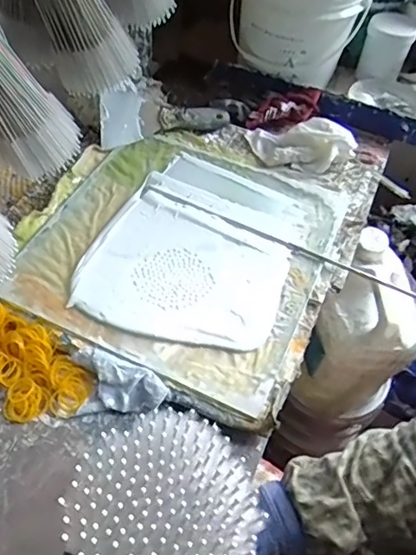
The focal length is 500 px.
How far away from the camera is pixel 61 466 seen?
0.482m

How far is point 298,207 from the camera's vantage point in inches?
26.94

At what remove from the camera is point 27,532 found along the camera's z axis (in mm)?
441

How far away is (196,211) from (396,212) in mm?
560

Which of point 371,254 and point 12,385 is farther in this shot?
point 371,254

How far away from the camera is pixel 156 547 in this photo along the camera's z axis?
0.730ft

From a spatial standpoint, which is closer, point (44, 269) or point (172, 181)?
point (44, 269)

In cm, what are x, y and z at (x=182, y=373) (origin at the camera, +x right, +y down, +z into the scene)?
(-2.7, 9.9, 52.1)

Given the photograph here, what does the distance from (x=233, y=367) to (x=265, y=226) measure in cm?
20.8

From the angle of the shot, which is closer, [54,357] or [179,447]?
[179,447]

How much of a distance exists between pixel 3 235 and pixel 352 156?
1.600 ft

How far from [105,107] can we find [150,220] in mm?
221

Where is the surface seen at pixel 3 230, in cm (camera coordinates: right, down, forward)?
(-20.8, -4.8, 49.3)

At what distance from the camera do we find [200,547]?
8.89 inches

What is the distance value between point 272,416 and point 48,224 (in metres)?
0.364

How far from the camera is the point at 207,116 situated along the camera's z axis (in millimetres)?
769

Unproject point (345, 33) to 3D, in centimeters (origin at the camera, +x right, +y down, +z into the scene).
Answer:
(19.8, -35.5, 73.7)

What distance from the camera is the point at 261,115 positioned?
795 mm

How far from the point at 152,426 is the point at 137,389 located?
26.7 cm

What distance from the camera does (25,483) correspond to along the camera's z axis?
470 mm

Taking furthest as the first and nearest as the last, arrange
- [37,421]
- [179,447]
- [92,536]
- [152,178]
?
[152,178] > [37,421] > [179,447] > [92,536]

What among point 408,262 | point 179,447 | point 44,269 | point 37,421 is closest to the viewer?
point 179,447

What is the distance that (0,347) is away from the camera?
1.783 feet
